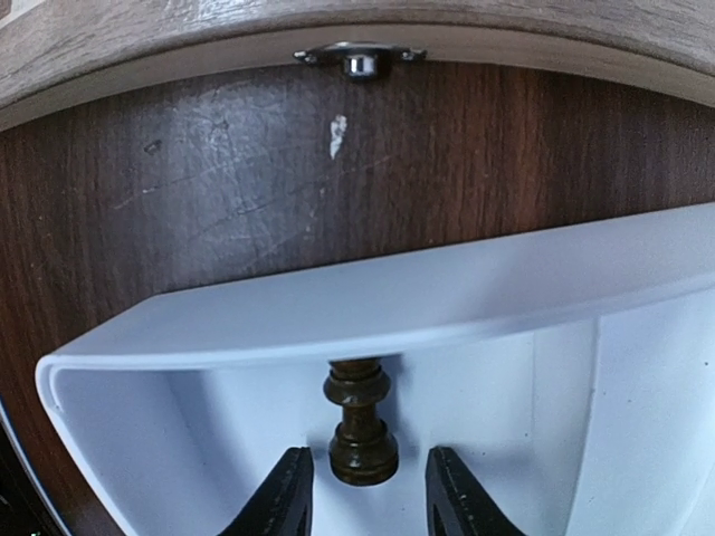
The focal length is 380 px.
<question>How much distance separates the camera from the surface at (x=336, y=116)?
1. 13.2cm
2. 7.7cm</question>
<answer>2.</answer>
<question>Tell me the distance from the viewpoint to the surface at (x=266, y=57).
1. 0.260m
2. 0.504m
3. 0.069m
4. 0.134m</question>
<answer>3.</answer>
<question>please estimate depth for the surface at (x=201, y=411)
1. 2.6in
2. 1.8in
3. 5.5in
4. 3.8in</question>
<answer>4.</answer>
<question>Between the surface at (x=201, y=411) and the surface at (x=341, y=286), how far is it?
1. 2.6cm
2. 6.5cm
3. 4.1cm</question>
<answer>2.</answer>
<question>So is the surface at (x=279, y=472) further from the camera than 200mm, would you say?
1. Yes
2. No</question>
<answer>2.</answer>
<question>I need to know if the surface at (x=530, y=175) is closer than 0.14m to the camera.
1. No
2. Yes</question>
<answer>2.</answer>
